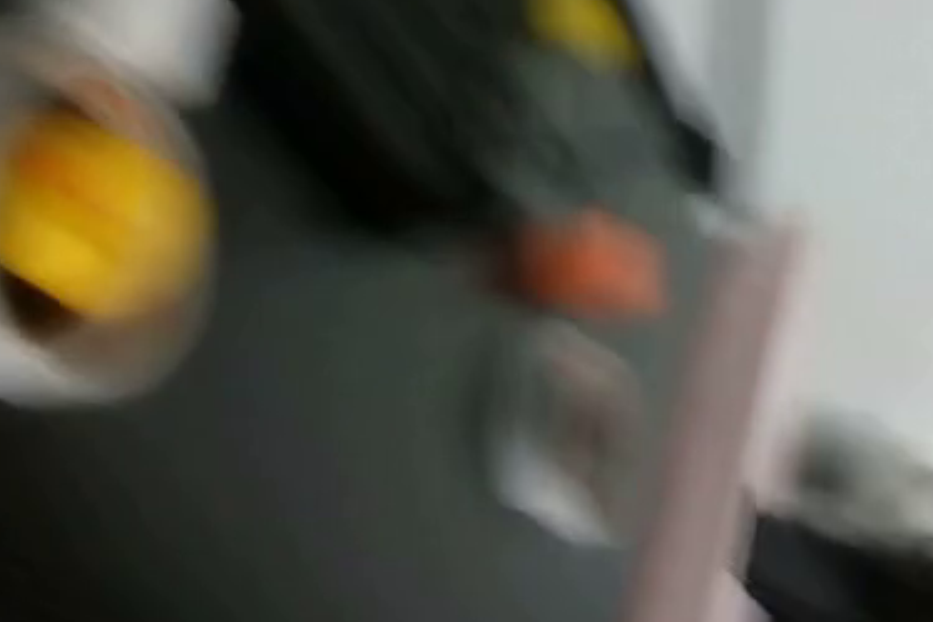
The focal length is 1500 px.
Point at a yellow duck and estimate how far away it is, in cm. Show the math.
Location: (93, 212)
Endpoints: (46, 294), (144, 144)
Span in the image = sqrt((144 - 46)^2 + (294 - 144)^2) = 179 px
Physical span: about 5.0 cm
Depth = focal length * physical span / span in the image = 1500 * 5.0 / 179 = 41.9 cm
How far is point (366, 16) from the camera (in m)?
0.59
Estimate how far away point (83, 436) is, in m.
0.43
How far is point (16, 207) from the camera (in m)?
0.39
